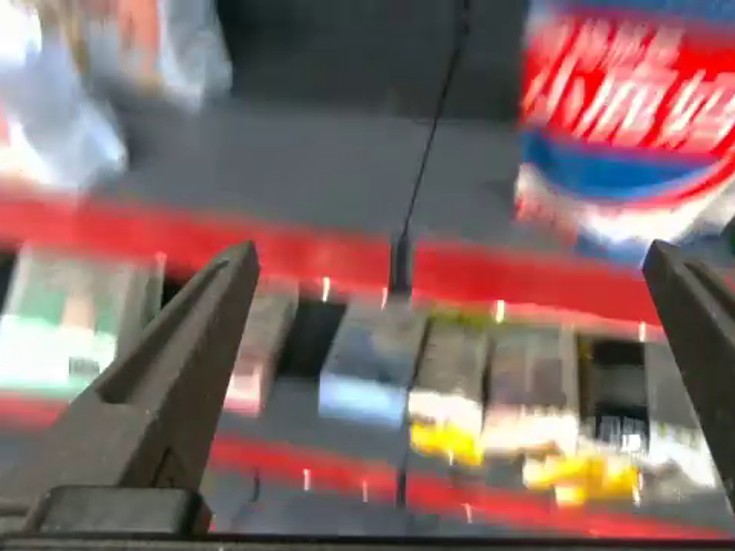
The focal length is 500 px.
Prompt: In this picture, how far from the camera is the spot at pixel (472, 121)?
Response: 413 mm

Prompt: How far from the camera would you say the spot at pixel (287, 472) is?
Response: 679 mm

Prompt: Camera-to-spot at pixel (371, 351) range?
Response: 707 mm

Prompt: Estimate the distance from the camera to the spot at pixel (599, 236).
Response: 277 mm

